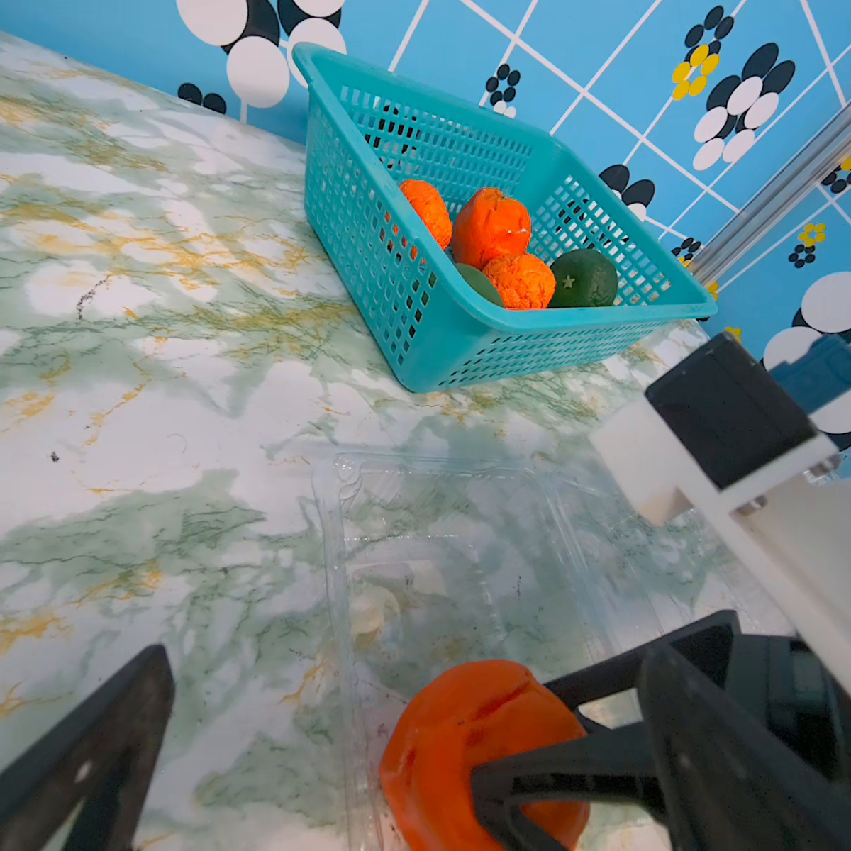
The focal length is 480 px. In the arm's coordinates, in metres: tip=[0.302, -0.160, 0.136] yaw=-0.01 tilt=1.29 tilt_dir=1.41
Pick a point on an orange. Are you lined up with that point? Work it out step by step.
Orange: at (494, 217)
Where the gripper would land if it went straight down: (239, 779)
Gap right in the image ≈ 0.123 m
Gap up in the image ≈ 0.388 m
Image right, in the arm's axes = (cos(yaw), sin(yaw)) = (cos(-0.01), sin(-0.01)) = (1.000, -0.010)
Image up, in the arm's axes = (-sin(yaw), cos(yaw)) = (0.010, 1.000)
Move = gap right · image right + gap up · image up = 0.123 · (1.000, -0.010) + 0.388 · (0.010, 1.000) = (0.127, 0.387) m
Target = tip + move = (0.302, -0.160) + (0.127, 0.387) = (0.429, 0.227) m
Distance to move = √(0.127² + 0.387²) = 0.407 m
Lined up (within 0.02 m)? 0.407 ≥ 0.02, so no
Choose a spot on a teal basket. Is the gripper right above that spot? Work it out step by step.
Teal basket: at (390, 131)
Where the gripper would land if it went straight down: (239, 779)
Gap right in the image ≈ 0.014 m
Gap up in the image ≈ 0.439 m
Image right, in the arm's axes = (cos(yaw), sin(yaw)) = (cos(-0.01), sin(-0.01)) = (1.000, -0.010)
Image up, in the arm's axes = (-sin(yaw), cos(yaw)) = (0.010, 1.000)
Move = gap right · image right + gap up · image up = 0.014 · (1.000, -0.010) + 0.439 · (0.010, 1.000) = (0.018, 0.439) m
Target = tip + move = (0.302, -0.160) + (0.018, 0.439) = (0.320, 0.279) m
Distance to move = √(0.018² + 0.439²) = 0.439 m
Lined up (within 0.02 m)? 0.439 ≥ 0.02, so no
